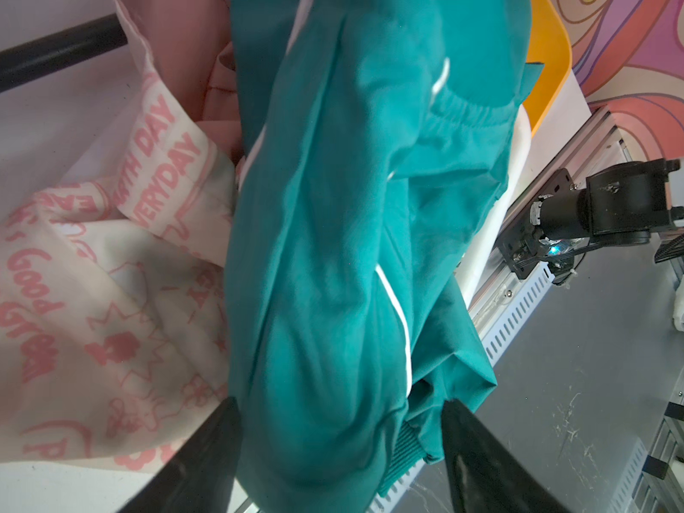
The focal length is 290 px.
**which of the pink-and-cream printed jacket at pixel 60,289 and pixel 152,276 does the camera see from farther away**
Pixel 152,276

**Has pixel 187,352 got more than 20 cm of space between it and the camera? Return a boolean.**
False

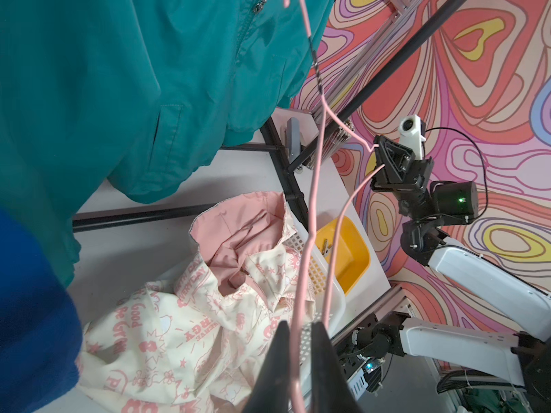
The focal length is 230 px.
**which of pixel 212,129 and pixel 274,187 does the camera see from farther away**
Pixel 274,187

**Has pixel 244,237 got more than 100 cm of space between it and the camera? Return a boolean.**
False

